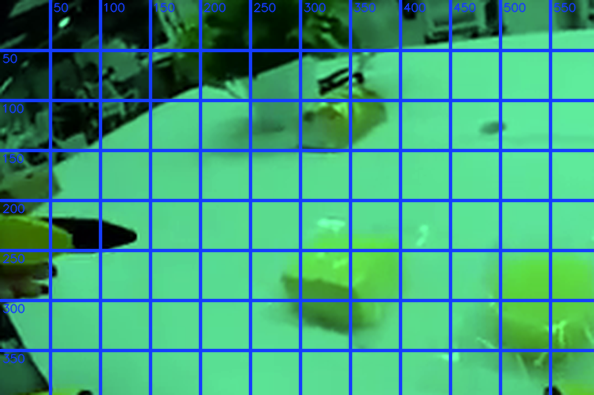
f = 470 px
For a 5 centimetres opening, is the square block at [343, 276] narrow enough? no
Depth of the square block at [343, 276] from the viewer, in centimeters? 36.5 centimetres
